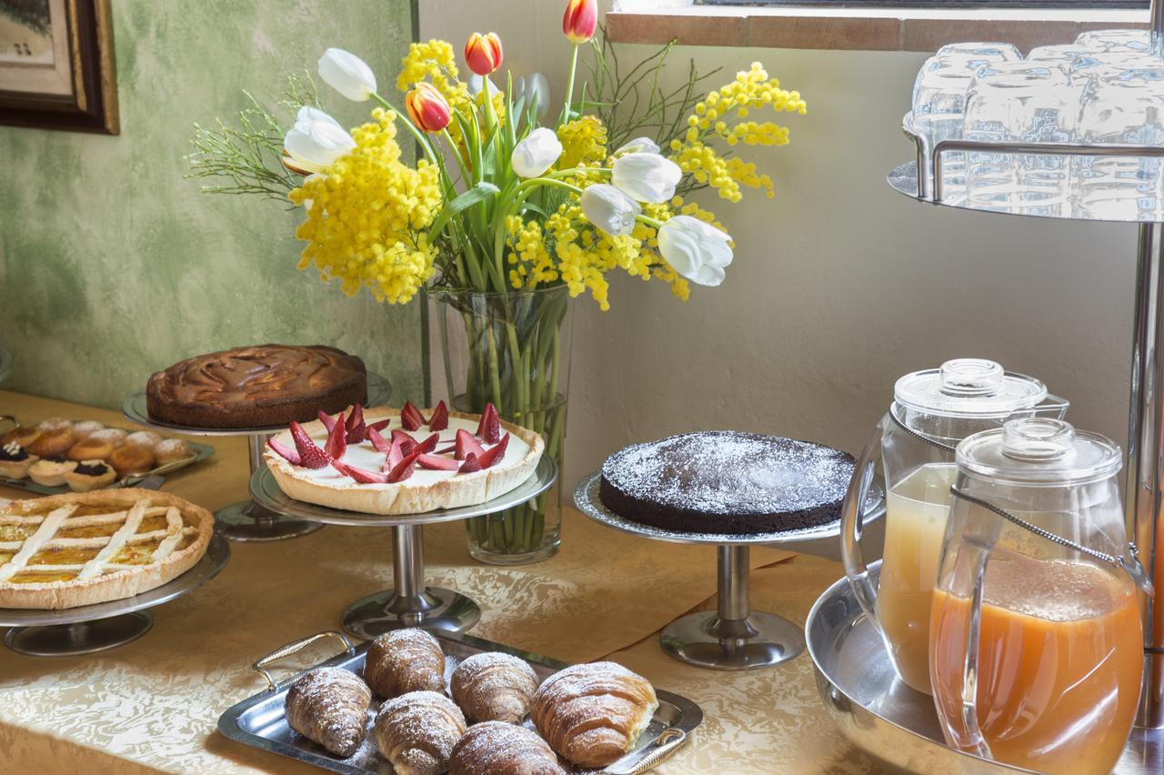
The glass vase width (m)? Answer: 0.13 m
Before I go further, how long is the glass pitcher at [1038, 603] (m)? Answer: 0.29 m
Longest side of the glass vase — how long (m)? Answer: 0.30 m
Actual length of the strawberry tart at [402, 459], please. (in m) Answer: 0.28 m
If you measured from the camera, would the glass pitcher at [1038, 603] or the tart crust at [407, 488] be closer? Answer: The glass pitcher
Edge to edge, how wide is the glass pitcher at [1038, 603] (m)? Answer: 0.18 m
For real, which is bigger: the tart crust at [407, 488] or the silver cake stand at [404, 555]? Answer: The silver cake stand
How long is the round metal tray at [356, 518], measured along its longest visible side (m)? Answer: 0.30 m
